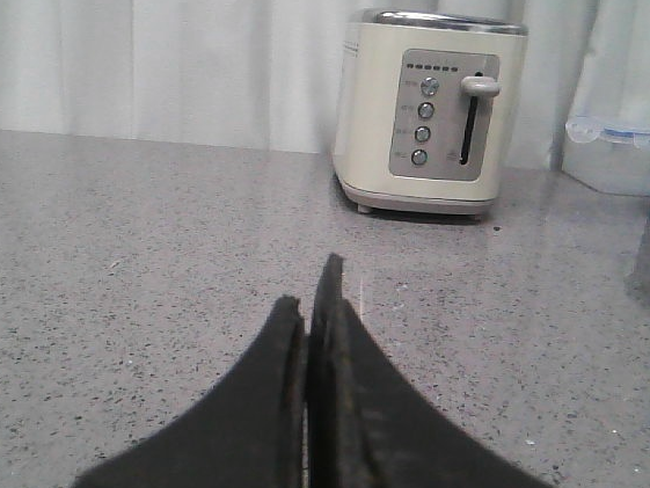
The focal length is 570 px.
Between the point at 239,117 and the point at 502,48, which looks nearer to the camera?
the point at 502,48

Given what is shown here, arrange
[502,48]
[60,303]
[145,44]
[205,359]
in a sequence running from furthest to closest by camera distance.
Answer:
[145,44] → [502,48] → [60,303] → [205,359]

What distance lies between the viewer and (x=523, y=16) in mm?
700

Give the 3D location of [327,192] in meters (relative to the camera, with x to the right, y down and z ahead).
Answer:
(0.002, -0.053, 0.592)

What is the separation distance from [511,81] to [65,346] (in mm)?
396

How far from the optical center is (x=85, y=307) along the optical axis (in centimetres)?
33.2

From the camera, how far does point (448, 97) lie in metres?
0.476

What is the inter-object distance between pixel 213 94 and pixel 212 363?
0.517 meters

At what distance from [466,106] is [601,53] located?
0.351 metres

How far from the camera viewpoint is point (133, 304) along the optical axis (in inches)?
13.44

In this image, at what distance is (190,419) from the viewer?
0.242ft

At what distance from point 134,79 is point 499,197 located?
47.6 centimetres

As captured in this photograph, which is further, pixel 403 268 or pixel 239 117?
pixel 239 117

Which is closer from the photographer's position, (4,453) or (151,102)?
(4,453)

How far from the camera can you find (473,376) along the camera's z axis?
30.1 centimetres

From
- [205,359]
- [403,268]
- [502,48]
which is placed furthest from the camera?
[502,48]

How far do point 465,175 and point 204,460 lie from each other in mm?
469

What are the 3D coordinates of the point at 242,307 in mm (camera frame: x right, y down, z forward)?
(-50, 39, 348)

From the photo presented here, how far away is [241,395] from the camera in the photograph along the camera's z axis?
81mm

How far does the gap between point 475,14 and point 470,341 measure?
0.522 m

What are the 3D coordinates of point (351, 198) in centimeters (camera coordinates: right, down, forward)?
(2.5, -4.2, 53.0)

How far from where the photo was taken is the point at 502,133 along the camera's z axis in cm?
49.9

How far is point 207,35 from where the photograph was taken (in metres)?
0.704
